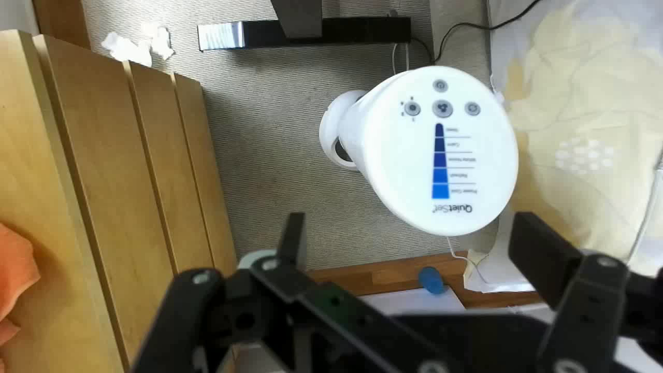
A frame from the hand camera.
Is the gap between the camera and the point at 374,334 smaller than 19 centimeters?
yes
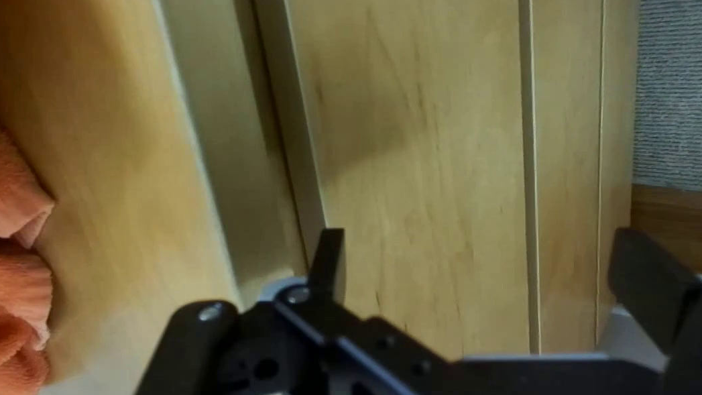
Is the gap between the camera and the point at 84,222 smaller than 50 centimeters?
yes
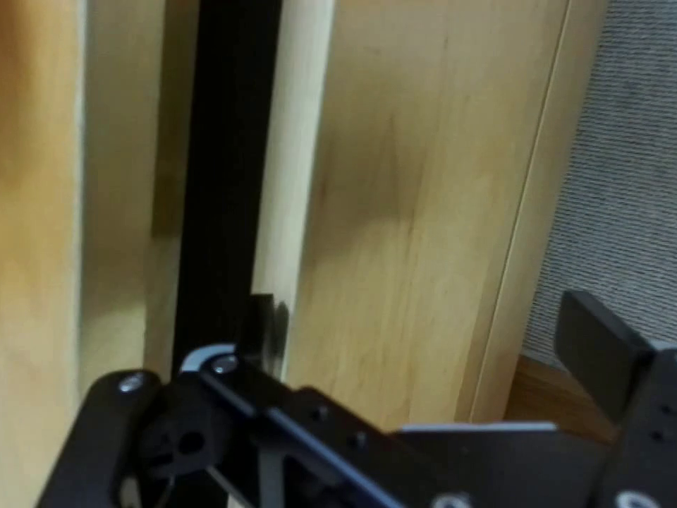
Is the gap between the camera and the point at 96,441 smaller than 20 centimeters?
yes
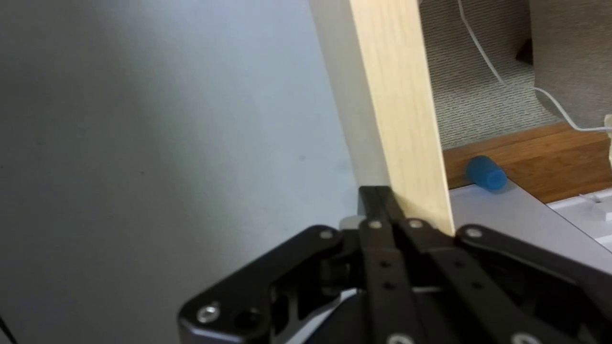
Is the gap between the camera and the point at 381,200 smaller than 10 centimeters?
no
